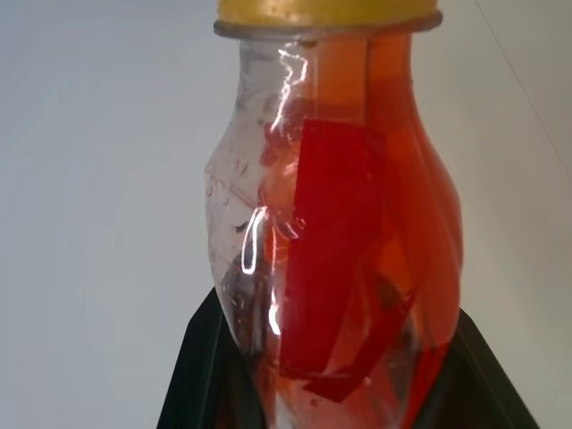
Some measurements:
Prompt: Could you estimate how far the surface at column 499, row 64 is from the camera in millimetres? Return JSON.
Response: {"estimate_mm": 249}

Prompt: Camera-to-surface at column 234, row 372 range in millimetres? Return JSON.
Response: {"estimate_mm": 65}

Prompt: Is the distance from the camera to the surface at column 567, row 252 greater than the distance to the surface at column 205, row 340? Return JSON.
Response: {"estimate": true}

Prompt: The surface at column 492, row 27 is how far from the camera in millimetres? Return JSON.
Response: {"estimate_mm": 247}

